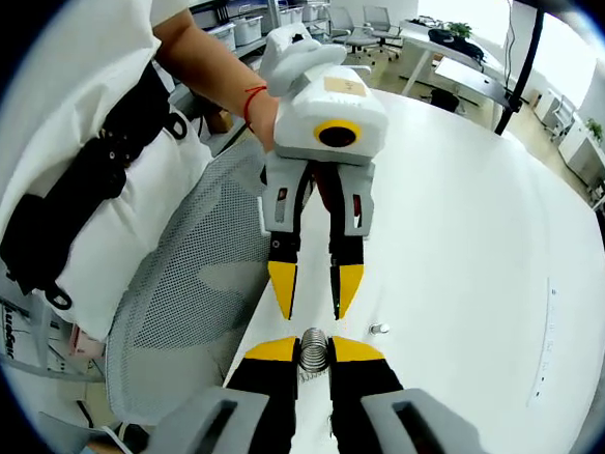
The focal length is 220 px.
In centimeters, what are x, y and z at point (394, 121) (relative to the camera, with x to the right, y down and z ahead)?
(22.8, -27.1, 47.7)

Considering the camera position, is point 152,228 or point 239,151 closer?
point 152,228

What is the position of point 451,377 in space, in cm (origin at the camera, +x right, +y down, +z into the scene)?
(21.8, 22.3, 21.0)

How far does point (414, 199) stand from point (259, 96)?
31.2 cm

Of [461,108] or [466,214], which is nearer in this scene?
[466,214]

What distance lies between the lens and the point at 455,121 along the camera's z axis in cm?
47.3

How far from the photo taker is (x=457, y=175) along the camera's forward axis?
1.243ft

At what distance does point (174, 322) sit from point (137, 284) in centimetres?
7.7

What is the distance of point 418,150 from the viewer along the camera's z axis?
1.379ft

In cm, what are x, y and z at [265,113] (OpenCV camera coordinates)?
(-3.5, -10.6, 18.3)

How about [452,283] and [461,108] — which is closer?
[452,283]

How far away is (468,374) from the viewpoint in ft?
0.670

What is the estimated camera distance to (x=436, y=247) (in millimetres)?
313

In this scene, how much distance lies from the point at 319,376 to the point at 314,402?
41mm

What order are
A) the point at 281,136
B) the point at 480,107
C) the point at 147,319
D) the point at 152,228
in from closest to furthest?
1. the point at 281,136
2. the point at 152,228
3. the point at 147,319
4. the point at 480,107

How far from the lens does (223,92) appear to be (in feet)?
0.673

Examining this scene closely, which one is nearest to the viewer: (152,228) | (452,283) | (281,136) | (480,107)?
(281,136)

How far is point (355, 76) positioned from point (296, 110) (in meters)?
0.048

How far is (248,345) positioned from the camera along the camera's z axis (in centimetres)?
27.7

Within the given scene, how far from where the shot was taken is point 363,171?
0.171 m

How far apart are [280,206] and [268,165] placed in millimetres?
34

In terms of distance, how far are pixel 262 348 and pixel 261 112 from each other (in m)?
0.192

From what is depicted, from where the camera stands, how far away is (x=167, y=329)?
23.2cm
